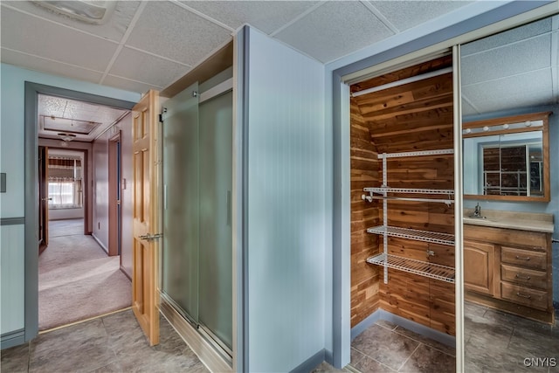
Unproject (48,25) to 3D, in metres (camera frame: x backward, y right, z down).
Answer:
(-1.62, -1.43, -0.99)

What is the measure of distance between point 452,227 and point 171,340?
2.71 m

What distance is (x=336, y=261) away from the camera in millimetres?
2078

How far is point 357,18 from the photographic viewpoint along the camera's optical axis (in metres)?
1.52

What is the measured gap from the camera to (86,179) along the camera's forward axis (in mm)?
6758

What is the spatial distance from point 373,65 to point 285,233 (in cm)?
133

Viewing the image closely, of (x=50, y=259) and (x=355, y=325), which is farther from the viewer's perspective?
(x=50, y=259)

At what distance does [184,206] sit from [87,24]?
4.97 feet

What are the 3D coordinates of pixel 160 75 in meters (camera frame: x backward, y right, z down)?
(-2.37, -1.08, -1.00)

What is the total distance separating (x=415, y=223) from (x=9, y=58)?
3766mm

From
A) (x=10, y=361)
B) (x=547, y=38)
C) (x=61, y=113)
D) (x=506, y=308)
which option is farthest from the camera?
(x=61, y=113)

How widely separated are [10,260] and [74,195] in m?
8.89

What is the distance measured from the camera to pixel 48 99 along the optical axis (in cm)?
336

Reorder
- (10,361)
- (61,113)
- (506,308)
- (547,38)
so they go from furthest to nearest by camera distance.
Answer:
(61,113) → (10,361) → (506,308) → (547,38)

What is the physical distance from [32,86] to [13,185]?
0.89 m

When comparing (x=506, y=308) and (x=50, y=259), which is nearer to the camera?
(x=506, y=308)

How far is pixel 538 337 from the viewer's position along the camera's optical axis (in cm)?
145

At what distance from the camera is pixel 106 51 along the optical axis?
76.1 inches

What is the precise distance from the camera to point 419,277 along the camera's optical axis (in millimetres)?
2508

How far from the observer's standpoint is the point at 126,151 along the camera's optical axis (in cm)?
377

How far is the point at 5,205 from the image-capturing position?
2223mm

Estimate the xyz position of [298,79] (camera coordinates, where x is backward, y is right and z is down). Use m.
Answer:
(-1.94, 0.14, -0.79)

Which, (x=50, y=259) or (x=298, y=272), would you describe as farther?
(x=50, y=259)
